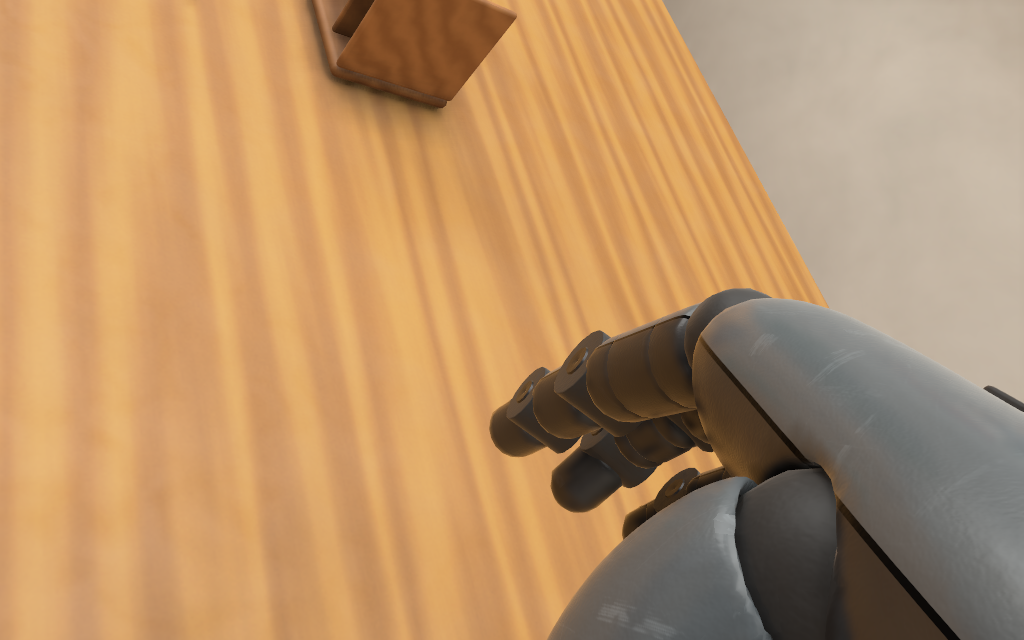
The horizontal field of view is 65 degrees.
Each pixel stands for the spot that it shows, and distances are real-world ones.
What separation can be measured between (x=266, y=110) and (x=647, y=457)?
404mm

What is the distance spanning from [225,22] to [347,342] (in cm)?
24.6

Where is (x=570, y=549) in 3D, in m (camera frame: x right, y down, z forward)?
(0.034, 0.135, 0.472)

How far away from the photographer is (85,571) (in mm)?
313

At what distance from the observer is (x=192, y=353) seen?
1.284ft

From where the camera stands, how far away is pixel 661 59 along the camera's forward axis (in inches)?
39.00

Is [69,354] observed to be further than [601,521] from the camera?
No

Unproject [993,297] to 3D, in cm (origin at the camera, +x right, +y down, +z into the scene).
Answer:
(95.6, -4.5, 159.8)

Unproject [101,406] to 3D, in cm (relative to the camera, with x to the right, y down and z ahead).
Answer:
(-17.9, 3.8, 35.1)

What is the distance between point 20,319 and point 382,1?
300mm

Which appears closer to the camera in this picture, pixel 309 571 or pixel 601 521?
pixel 309 571

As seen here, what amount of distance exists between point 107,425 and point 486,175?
1.165 feet

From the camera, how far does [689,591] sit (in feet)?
0.270

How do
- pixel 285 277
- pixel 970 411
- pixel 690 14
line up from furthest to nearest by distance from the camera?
pixel 690 14 → pixel 285 277 → pixel 970 411

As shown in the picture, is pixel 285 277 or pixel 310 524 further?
pixel 285 277

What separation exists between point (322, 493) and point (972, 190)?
5.437 feet

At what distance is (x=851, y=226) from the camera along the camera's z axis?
183.0cm

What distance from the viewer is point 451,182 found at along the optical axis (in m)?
0.593

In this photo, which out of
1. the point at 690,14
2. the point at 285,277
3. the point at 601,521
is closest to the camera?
the point at 285,277

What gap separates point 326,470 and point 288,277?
0.116m

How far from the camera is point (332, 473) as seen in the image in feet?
1.322

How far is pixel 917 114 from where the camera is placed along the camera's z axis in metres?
1.737

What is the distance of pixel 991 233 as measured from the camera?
1.610 metres
